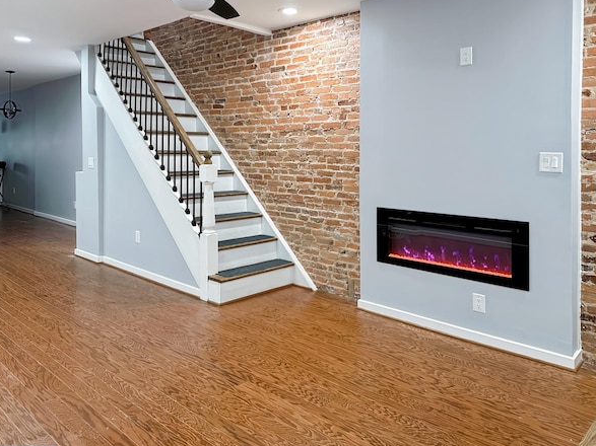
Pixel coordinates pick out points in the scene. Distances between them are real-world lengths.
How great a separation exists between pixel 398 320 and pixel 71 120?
23.0 ft

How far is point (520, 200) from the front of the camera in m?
3.26

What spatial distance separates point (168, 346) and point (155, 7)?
8.80 feet

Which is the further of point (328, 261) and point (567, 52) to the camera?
point (328, 261)

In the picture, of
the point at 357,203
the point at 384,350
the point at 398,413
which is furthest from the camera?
the point at 357,203

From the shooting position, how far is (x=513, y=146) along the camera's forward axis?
3268mm

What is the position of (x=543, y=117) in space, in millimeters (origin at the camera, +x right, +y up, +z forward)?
(1522, 657, 3120)

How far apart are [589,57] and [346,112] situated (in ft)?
6.35

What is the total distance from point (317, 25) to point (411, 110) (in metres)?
1.43

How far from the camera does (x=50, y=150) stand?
9365mm

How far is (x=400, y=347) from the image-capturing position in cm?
349

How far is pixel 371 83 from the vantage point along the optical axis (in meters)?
4.05

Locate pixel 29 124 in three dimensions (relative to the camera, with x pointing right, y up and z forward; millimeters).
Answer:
(-5345, 1973, 10163)

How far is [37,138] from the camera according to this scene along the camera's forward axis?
9.87 m

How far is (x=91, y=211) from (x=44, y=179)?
435cm

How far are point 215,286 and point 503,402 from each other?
2548 mm

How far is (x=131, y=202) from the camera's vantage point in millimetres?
5457

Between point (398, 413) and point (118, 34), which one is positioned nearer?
point (398, 413)

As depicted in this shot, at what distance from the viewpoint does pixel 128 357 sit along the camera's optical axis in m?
3.29

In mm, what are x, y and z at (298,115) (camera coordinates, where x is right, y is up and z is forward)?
(1, 1037, 4861)

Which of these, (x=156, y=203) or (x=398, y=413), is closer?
(x=398, y=413)

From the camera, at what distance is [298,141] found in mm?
4889

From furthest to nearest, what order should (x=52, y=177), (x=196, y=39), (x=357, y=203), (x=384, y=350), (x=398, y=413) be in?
(x=52, y=177) → (x=196, y=39) → (x=357, y=203) → (x=384, y=350) → (x=398, y=413)
